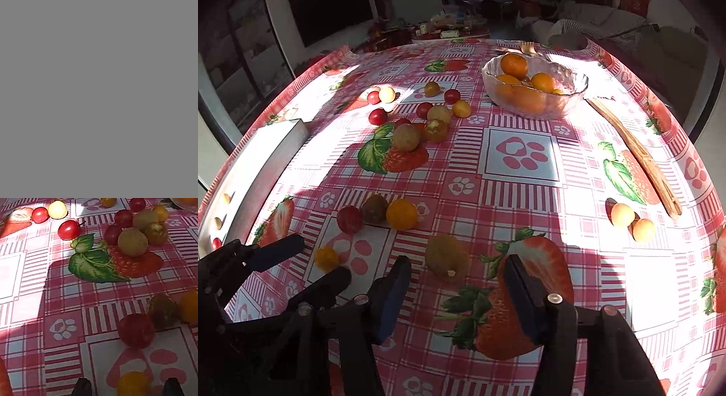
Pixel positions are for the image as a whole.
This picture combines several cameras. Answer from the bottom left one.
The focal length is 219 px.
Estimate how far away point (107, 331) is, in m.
0.148
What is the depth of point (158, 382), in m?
0.128
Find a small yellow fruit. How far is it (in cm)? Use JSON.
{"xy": [132, 388], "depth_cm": 11.2}
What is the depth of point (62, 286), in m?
0.172
